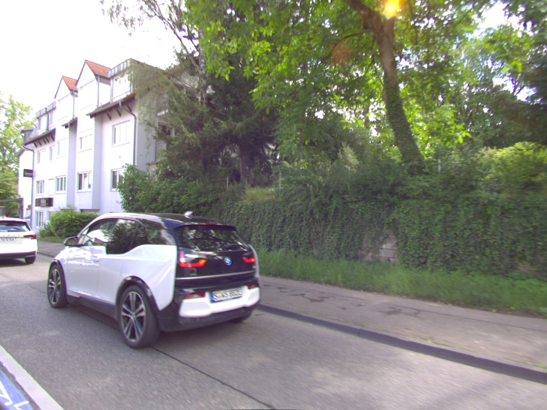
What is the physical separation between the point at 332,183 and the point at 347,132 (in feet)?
34.8

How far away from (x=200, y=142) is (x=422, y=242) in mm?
7339

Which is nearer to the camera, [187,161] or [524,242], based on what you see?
[524,242]

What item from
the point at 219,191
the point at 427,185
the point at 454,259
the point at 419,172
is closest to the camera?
the point at 454,259

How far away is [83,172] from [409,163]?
2079 cm

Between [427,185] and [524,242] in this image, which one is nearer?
[524,242]

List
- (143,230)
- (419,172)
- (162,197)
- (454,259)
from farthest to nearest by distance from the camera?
(143,230)
(162,197)
(419,172)
(454,259)

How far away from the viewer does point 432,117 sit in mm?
9926

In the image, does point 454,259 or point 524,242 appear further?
point 454,259

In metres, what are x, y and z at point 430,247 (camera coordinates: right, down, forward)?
(3.69, 0.97, 8.14)

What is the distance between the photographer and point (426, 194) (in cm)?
837

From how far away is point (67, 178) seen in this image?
936 inches

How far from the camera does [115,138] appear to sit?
68.3 feet

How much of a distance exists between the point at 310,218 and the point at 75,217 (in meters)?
13.4

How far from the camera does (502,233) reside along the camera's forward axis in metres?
7.30

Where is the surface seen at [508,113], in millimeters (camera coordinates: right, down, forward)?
(6264, -2385, 9265)

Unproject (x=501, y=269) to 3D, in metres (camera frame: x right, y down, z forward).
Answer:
(4.61, 1.27, 7.02)

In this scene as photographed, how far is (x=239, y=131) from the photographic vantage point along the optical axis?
37.0 feet

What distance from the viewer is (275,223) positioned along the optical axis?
1088 centimetres

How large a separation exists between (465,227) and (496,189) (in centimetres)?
100

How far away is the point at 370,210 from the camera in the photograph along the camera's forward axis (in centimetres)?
912

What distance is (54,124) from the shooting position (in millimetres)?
27232

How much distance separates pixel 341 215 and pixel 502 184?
3.79 meters
